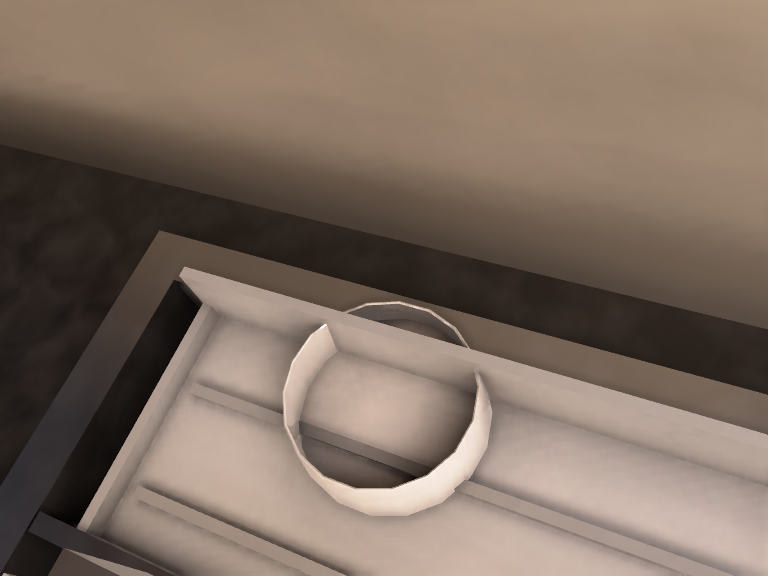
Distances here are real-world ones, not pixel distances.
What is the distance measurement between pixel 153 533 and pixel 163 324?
0.159 m

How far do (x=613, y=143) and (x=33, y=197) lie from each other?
550 mm

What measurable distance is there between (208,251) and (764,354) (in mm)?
415

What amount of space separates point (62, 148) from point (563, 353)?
851 millimetres

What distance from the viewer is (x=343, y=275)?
58.1cm

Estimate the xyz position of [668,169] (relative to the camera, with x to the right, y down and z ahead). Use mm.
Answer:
(235, -98, 581)

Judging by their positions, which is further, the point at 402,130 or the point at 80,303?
the point at 402,130

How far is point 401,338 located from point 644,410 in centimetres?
14.9

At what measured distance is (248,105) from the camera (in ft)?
2.429

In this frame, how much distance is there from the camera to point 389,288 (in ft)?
1.857

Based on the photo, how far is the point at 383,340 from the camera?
1.500ft

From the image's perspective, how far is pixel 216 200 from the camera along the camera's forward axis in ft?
2.127

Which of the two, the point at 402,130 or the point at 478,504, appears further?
the point at 402,130

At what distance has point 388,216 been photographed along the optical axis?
32.64 inches

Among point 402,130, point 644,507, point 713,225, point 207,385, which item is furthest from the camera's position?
point 402,130

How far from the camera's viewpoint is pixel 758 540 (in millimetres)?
406

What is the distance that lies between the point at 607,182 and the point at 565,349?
0.225m

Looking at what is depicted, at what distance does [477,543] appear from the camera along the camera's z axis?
1.426 ft

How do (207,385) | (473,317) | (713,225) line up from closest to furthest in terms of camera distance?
1. (473,317)
2. (207,385)
3. (713,225)

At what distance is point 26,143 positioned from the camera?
41.85 inches

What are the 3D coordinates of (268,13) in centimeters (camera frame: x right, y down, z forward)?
(-9.9, -23.6, 60.5)

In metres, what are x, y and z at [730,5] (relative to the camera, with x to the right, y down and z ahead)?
(0.215, -0.175, 0.436)

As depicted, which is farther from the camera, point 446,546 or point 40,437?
point 40,437
